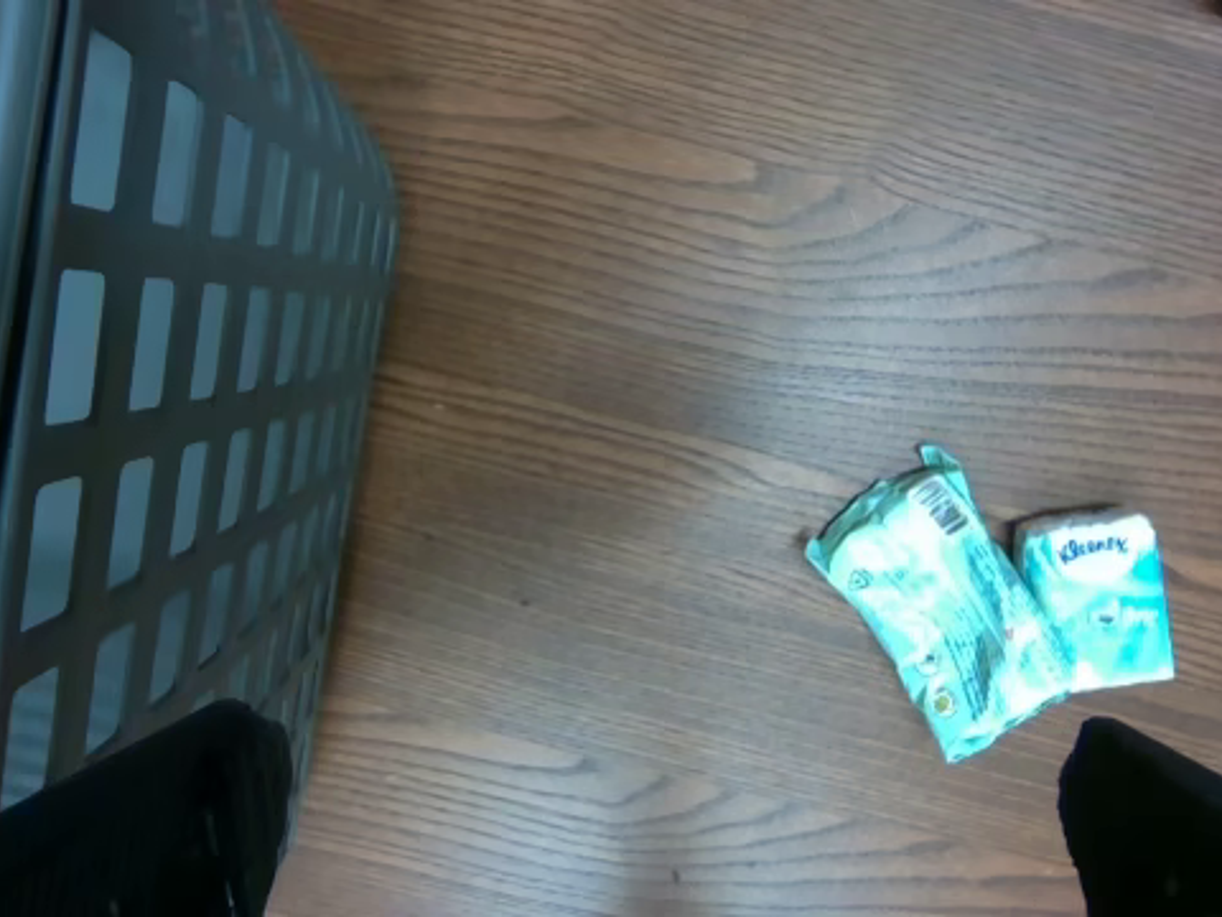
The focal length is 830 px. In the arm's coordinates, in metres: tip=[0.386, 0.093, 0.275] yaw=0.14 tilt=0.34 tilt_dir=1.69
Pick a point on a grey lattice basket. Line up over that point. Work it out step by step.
Grey lattice basket: pixel (202, 281)
Where the gripper would land: (663, 462)
Gap right in the image ≈ -0.097 m
Gap up in the image ≈ 0.061 m
Image right, in the arm's axes = (cos(yaw), sin(yaw)) = (cos(0.14), sin(0.14)) = (0.990, 0.140)
Image up, in the arm's axes = (-sin(yaw), cos(yaw)) = (-0.140, 0.990)
Move = gap right · image right + gap up · image up = -0.097 · (0.990, 0.140) + 0.061 · (-0.140, 0.990) = (-0.105, 0.047) m
New position = tip + move = (0.386, 0.093) + (-0.105, 0.047) = (0.281, 0.140) m
Distance to move = √((-0.105)² + 0.047²) = 0.115 m
Already lined up (within 0.02 m)? 0.115 ≥ 0.02, so no
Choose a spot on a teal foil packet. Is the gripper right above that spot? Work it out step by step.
Teal foil packet: pixel (905, 551)
Where the gripper would land: (663, 462)
Gap right in the image ≈ 0.104 m
Gap up in the image ≈ -0.035 m
Image right, in the arm's axes = (cos(yaw), sin(yaw)) = (cos(0.14), sin(0.14)) = (0.990, 0.140)
Image up, in the arm's axes = (-sin(yaw), cos(yaw)) = (-0.140, 0.990)
Move = gap right · image right + gap up · image up = 0.104 · (0.990, 0.140) + (-0.035) · (-0.140, 0.990) = (0.108, -0.020) m
New position = tip + move = (0.386, 0.093) + (0.108, -0.020) = (0.494, 0.073) m
Distance to move = √(0.108² + (-0.020)²) = 0.110 m
Lined up (within 0.02 m)? 0.110 ≥ 0.02, so no
